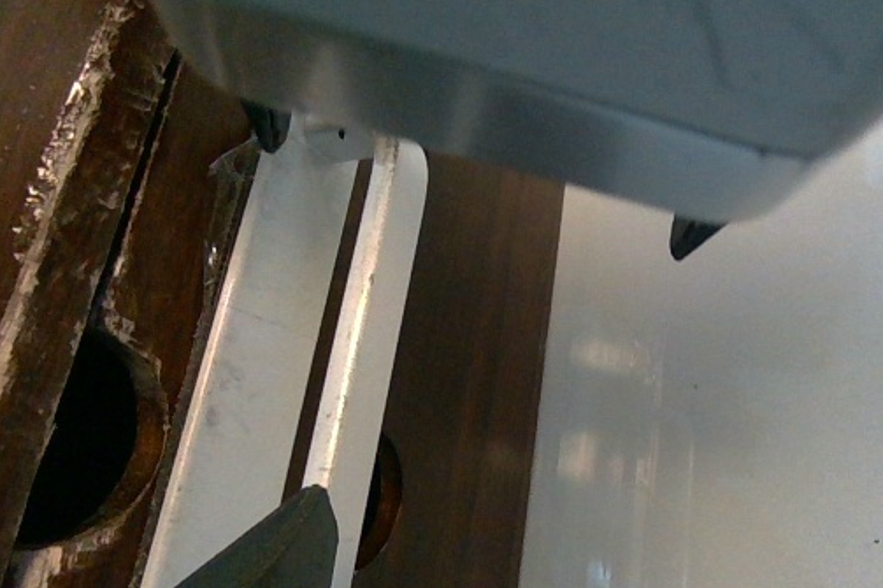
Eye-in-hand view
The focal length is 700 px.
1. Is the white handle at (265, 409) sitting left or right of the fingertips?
Left.
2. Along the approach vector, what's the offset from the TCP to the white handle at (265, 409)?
Roughly 0.054 metres.
